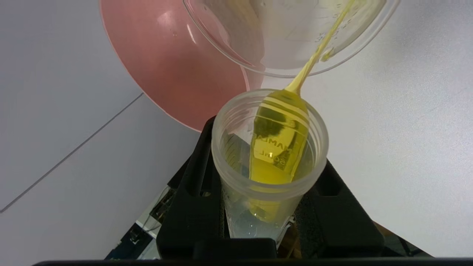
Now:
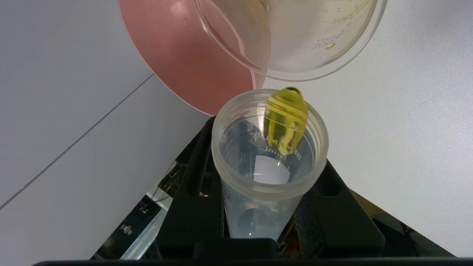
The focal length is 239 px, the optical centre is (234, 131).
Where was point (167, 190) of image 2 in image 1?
[159, 218]
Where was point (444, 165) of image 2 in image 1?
[457, 178]
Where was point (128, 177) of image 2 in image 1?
[115, 205]
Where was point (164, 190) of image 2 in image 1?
[156, 218]
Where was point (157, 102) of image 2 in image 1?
[146, 124]
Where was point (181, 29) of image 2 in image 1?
[170, 43]
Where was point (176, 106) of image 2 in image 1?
[167, 127]
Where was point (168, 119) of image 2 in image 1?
[158, 142]
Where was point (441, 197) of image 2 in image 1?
[455, 214]
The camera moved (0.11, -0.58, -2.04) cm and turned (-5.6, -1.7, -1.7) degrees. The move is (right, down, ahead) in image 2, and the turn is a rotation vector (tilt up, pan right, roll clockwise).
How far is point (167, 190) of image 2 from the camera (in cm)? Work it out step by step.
Match in image 1: (159, 218)
Lens distortion: small
Corrected for the turn = (159, 218) rotated by (5.6, 1.7, 1.7) degrees = (167, 190)
Shift in x = 167 - 167 = 0 px, too small to triangulate
Estimated depth ≈ 224.1 cm
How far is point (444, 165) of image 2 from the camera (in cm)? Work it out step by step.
Match in image 1: (457, 178)
Lens distortion: small
Corrected for the turn = (457, 178) rotated by (5.6, 1.7, 1.7) degrees = (466, 162)
Shift in x = 466 - 444 = 22 px
Pixels from centre = 466 - 234 = 232 px
Depth = (focal length * move right - pixels from centre * move ahead) / shift = (239 * 0.11 - 232 * (-2.04)) / 22 = (26.29 - (-473.28)) / 22 = 499.57 / 22 = 22.7 cm
